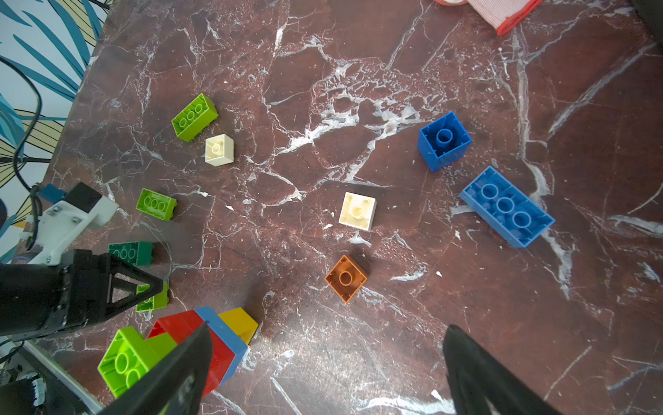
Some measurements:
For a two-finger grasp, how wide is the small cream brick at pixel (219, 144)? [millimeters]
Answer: Something like 40 mm.
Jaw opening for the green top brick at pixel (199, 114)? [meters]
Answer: 0.043 m wide.
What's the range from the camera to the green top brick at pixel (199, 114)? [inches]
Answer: I'd estimate 13.5 in.
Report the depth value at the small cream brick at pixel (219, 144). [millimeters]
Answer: The camera is 319 mm from the small cream brick at pixel (219, 144).
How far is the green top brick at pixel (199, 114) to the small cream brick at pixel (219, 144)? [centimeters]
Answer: About 6.8 cm apart.
